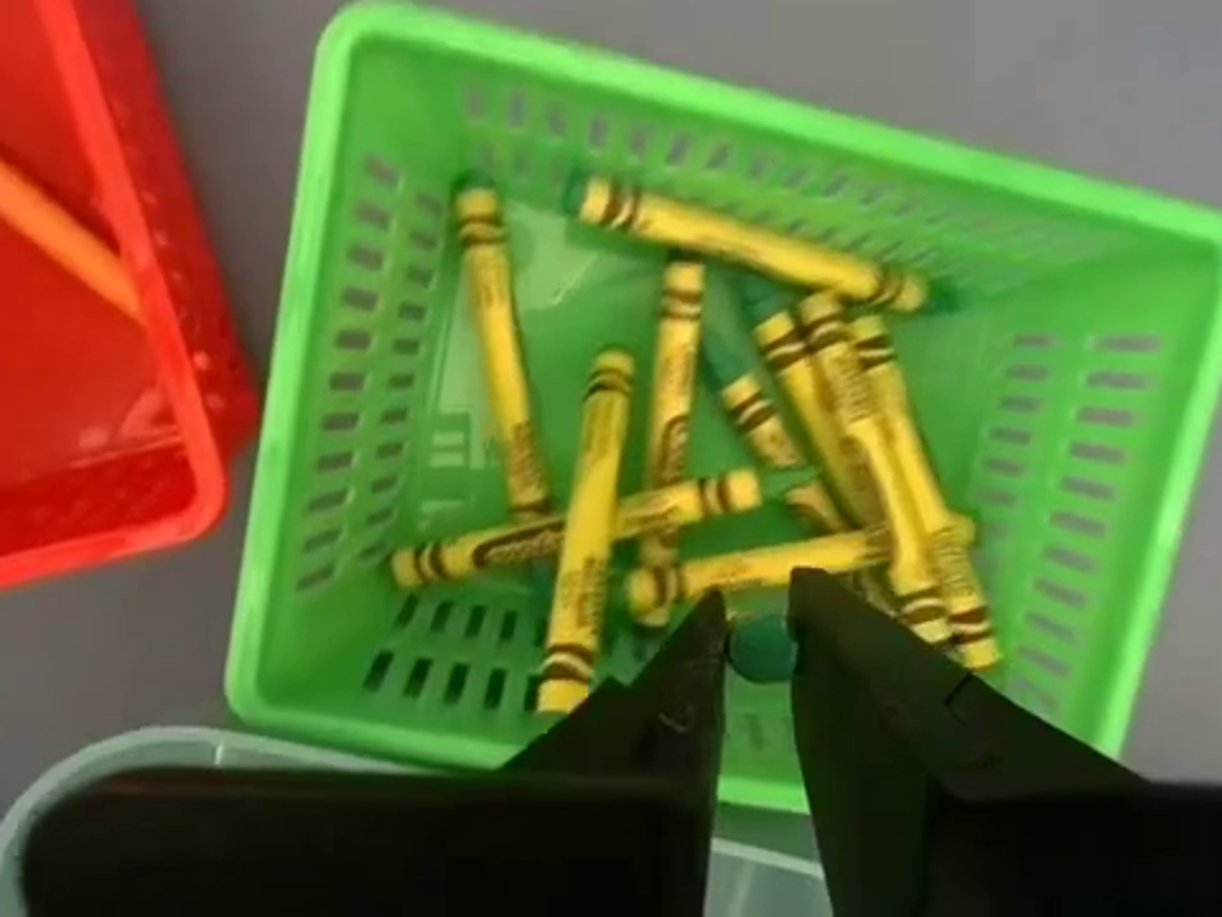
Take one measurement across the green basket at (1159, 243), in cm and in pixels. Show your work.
True span: about 15.1 cm
Opposite edges: (275, 351), (1169, 575)
Span in the image = sqrt((1169 - 275)^2 + (575 - 351)^2) = 922 px
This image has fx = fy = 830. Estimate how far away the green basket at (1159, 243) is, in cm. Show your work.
Depth = focal length * true span / span in the image = 830 * 15.1 / 922 = 13.6 cm
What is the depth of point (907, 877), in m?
0.066
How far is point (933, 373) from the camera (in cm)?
19.0
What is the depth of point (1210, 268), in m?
0.138
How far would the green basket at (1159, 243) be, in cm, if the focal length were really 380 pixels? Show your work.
Depth = focal length * true span / span in the image = 380 * 15.1 / 922 = 6.2 cm
